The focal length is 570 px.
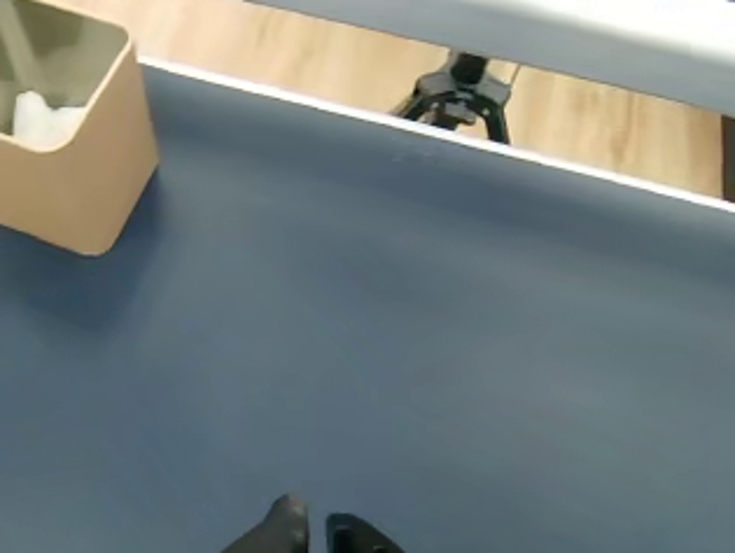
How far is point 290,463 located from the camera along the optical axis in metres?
0.23

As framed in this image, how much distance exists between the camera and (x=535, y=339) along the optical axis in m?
0.27

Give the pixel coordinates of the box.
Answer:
(50, 185)

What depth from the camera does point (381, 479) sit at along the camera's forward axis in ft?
0.76

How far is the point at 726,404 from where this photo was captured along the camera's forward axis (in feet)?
0.91

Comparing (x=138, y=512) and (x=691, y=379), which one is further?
(x=691, y=379)

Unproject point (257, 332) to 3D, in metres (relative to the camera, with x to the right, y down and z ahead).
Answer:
(-0.048, 0.025, 0.248)

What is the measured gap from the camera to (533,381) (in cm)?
26.4

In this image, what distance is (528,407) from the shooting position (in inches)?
10.17

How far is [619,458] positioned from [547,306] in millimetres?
69

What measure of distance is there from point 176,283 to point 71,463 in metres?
0.09

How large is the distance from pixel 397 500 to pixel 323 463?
32 mm

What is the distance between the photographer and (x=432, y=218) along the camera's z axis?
293 mm

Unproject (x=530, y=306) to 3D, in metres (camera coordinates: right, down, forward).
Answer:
(0.069, 0.016, 0.281)

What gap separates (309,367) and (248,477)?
0.05m

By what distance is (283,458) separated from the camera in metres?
0.23
